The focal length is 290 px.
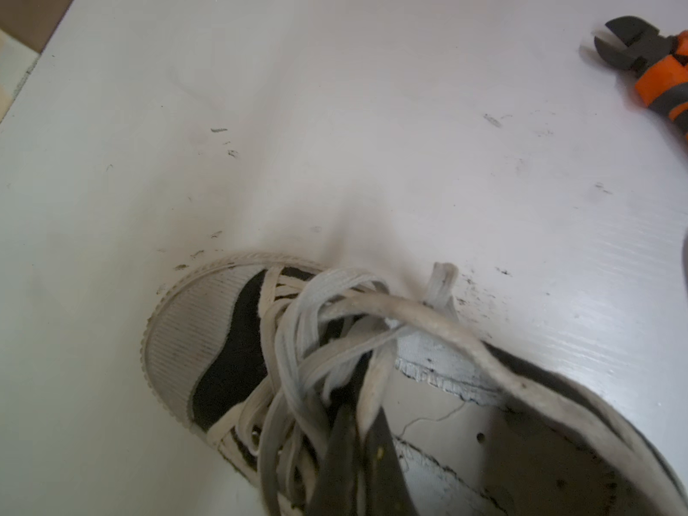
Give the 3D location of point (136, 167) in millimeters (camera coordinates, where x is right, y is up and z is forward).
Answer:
(-152, 62, 222)

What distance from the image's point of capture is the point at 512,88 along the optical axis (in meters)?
0.183

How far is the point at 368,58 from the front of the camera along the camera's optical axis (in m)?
0.207

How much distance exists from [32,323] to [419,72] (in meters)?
0.309

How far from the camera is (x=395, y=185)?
0.182m

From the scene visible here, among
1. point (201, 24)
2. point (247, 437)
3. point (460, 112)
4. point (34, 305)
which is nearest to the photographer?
point (247, 437)

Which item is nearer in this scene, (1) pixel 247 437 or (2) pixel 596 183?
(1) pixel 247 437

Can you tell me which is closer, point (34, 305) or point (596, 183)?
point (596, 183)

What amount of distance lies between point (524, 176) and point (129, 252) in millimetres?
264

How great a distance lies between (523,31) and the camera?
191mm

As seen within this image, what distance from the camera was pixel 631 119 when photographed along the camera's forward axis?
165mm

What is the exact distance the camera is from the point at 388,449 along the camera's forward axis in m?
0.072

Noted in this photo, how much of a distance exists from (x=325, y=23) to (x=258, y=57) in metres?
0.057

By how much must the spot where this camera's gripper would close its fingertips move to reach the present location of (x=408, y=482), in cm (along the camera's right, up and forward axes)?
(2.5, -5.0, 4.0)

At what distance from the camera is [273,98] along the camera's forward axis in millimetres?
213

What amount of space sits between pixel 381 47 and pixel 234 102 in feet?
0.374

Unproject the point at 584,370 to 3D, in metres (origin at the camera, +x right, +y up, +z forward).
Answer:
(0.127, -0.055, 0.143)

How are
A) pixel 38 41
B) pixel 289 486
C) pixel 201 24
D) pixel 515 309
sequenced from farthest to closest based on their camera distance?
pixel 38 41 → pixel 201 24 → pixel 515 309 → pixel 289 486

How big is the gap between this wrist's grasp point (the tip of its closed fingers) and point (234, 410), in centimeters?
6.0

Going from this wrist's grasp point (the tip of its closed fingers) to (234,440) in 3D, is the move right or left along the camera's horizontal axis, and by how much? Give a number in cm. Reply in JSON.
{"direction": "left", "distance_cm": 5.1}

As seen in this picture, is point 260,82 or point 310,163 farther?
point 260,82

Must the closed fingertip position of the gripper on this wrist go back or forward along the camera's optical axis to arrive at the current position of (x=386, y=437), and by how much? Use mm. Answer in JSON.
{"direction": "back", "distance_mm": 18}

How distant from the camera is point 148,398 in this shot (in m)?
0.182

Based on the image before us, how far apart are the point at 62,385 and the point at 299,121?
0.222 meters

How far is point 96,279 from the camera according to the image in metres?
0.207

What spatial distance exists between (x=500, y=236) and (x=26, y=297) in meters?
0.319

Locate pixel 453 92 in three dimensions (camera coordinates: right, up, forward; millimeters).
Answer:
(74, 104, 190)
